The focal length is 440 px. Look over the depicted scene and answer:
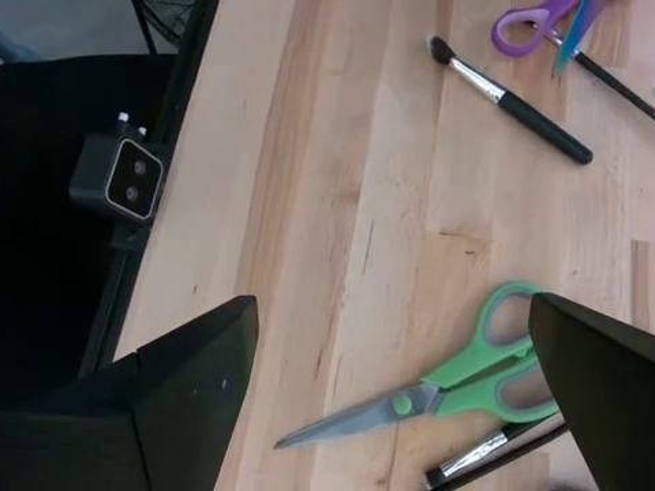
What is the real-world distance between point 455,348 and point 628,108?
0.673 feet

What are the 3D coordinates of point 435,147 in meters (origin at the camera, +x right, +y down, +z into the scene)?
(0.075, -0.067, 0.301)

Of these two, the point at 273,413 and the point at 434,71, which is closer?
the point at 273,413

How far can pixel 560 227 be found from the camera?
10.80 inches

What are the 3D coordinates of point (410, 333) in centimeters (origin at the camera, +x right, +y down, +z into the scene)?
(5.1, 5.4, 27.2)

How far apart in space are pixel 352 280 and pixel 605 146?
0.631 ft

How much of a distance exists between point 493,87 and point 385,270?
14.7cm

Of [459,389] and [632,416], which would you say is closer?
[632,416]

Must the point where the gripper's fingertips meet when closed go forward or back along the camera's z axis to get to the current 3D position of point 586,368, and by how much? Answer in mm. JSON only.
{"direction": "back", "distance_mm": 21}

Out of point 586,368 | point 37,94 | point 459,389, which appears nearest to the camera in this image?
point 586,368

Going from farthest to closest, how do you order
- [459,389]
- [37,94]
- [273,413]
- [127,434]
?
1. [37,94]
2. [273,413]
3. [459,389]
4. [127,434]

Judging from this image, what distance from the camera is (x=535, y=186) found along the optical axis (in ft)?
0.930

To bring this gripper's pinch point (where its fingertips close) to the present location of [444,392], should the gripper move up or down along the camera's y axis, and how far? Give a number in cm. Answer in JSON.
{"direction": "down", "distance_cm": 6.7}

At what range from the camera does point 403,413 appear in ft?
0.833

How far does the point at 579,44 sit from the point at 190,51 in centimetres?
29.1

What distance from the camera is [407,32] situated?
32.9 centimetres

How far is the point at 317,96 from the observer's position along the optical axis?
0.325 m

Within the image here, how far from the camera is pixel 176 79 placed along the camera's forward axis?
1.128 ft

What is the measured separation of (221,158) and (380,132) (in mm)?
114

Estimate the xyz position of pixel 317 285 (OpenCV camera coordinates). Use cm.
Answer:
(-0.6, 2.6, 28.8)

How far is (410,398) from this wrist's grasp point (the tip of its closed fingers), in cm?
16.6

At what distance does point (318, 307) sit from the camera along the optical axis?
0.284 meters

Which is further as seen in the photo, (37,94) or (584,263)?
(37,94)

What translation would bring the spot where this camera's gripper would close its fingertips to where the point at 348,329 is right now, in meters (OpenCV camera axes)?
(-0.006, 0.034, 0.170)

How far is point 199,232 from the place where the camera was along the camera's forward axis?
1.017 ft

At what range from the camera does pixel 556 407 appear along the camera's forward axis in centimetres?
23.6

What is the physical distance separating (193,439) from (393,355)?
0.671ft
